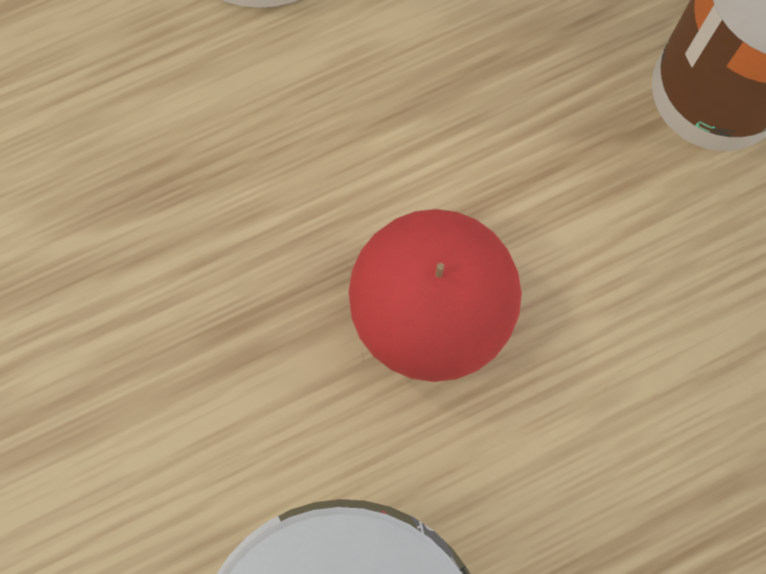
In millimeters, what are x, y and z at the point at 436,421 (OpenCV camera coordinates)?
(21, 54, 430)

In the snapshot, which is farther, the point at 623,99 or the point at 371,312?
the point at 623,99

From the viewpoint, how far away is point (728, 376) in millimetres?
435

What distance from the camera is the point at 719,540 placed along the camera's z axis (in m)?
0.42

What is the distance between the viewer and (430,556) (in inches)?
10.73

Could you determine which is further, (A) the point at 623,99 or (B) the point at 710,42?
(A) the point at 623,99

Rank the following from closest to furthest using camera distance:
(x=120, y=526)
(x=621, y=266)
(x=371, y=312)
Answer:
(x=371, y=312) → (x=120, y=526) → (x=621, y=266)

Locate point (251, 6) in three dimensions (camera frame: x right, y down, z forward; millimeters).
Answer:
(-58, -124, 472)

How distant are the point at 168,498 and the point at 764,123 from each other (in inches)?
11.11

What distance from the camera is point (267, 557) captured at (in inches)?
10.72

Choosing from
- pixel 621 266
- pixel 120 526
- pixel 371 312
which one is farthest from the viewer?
pixel 621 266

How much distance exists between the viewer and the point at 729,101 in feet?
1.37

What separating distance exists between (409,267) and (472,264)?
0.02 m

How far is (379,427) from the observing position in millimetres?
430

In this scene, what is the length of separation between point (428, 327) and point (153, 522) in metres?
0.14

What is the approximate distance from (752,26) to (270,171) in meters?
0.20

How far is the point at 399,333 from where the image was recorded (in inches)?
15.20

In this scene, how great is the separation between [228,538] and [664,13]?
293 millimetres

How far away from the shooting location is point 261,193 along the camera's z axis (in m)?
0.46

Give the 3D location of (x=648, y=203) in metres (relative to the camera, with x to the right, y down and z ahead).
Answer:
(0.112, -0.035, 0.454)

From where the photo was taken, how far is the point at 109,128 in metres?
0.46

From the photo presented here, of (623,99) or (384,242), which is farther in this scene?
(623,99)

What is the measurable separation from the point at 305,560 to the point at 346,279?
0.615 ft
